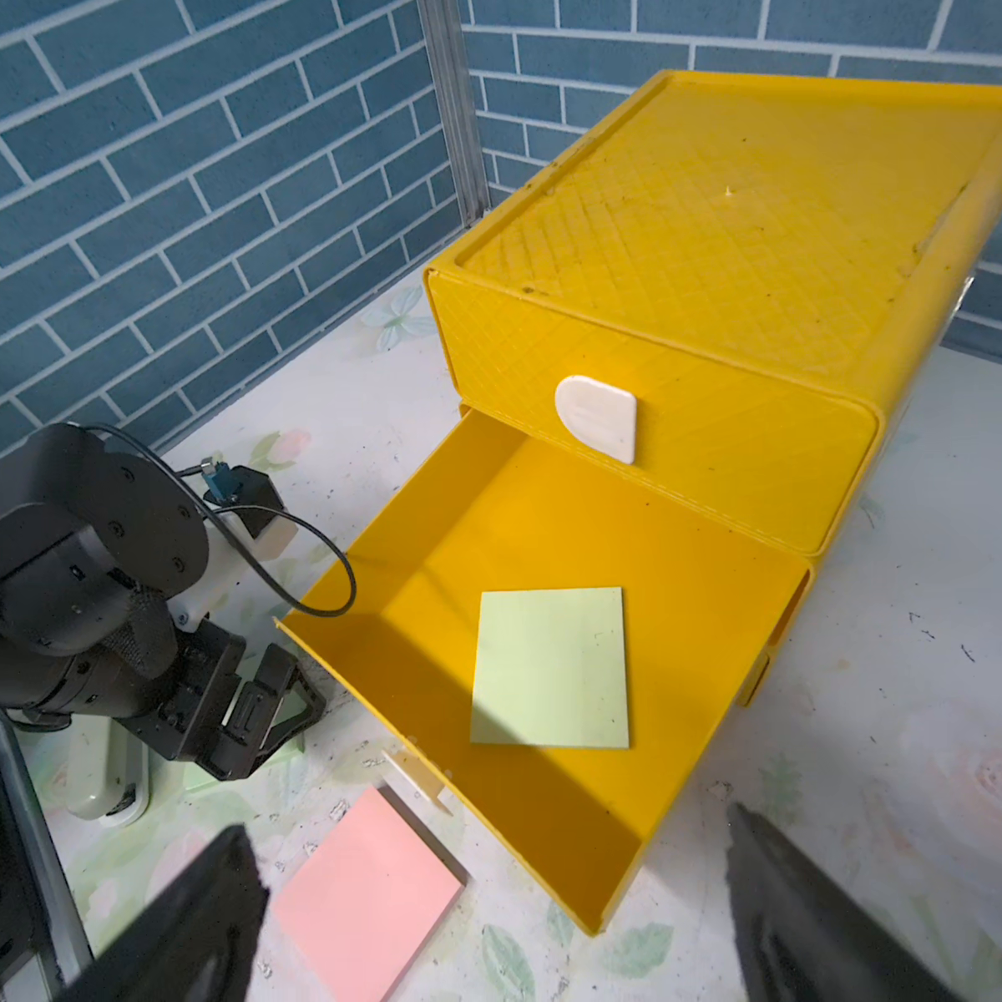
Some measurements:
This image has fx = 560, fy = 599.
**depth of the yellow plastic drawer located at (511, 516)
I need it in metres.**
0.344 metres.

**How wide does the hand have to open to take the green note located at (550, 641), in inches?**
3.0 inches.

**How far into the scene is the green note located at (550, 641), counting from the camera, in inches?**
11.6 inches.

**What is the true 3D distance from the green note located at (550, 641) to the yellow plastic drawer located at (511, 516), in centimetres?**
8.0 centimetres.

